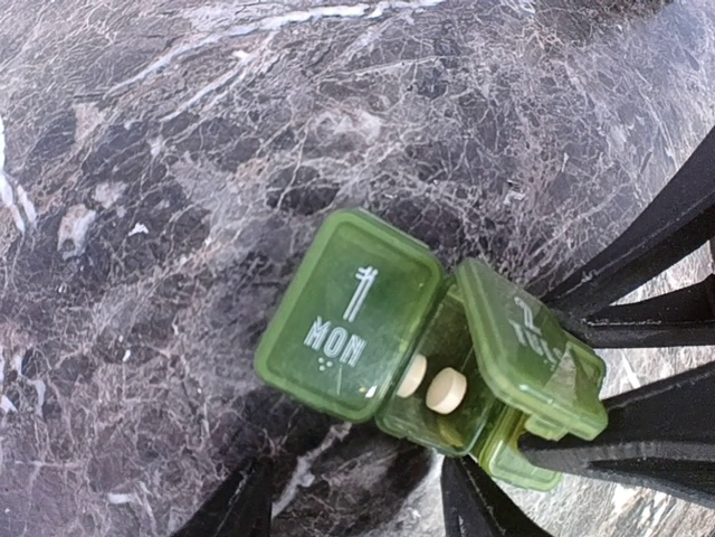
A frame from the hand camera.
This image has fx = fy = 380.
The surface at (425,134) is less than 5 cm from camera, true? (Y/N)
N
does the camera sit more than 20 cm from the surface at (46,331)
(Y/N)
N
Find which of the surface at (506,444) and the surface at (563,245) lies farther from the camera.
the surface at (563,245)
Give the depth of the surface at (609,293) relative to the camera.
~8.0 cm
